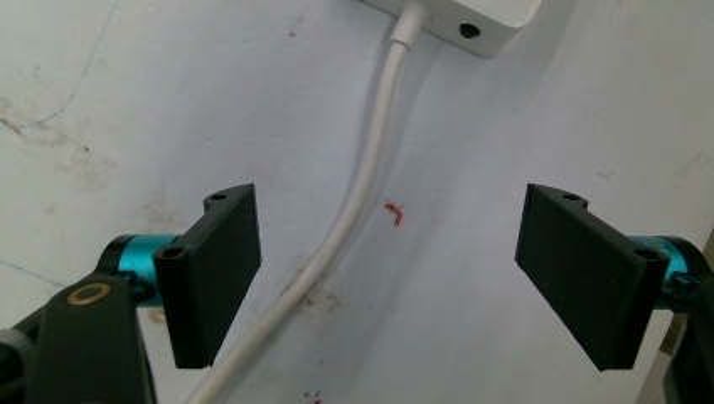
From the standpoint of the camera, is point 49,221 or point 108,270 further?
point 49,221

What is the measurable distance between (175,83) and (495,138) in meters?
0.148

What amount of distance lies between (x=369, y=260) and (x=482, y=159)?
2.77 inches

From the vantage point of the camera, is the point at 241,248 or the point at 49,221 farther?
the point at 49,221

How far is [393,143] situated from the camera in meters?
0.168

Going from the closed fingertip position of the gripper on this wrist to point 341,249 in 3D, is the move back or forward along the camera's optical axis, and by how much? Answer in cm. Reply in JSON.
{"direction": "forward", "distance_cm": 5.4}

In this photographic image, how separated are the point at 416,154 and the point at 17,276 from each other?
0.613ft

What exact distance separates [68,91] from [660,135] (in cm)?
27.5

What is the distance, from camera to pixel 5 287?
16.1 centimetres

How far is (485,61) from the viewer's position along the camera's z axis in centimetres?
16.9

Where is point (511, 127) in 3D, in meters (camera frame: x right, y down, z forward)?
(0.072, -0.035, 0.170)

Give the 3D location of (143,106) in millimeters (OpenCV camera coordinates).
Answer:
(-95, -43, 162)

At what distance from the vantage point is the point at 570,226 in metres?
0.086

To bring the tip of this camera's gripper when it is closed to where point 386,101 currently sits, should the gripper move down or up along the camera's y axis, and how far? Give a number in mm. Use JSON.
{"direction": "up", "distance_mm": 51}

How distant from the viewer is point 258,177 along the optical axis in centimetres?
16.5

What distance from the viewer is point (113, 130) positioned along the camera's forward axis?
0.162 metres

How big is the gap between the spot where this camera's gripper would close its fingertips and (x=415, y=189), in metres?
0.059

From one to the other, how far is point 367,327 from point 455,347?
1.68 inches

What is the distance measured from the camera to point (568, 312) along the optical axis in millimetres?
87

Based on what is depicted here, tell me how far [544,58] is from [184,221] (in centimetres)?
18.3

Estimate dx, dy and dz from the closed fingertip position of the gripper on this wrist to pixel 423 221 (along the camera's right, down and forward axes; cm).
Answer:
(2.1, 0.1, 5.6)

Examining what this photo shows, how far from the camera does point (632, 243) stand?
72 mm

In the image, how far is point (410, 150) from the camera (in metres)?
0.168

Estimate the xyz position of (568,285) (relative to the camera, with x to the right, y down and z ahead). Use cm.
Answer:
(5.0, 2.0, 8.7)
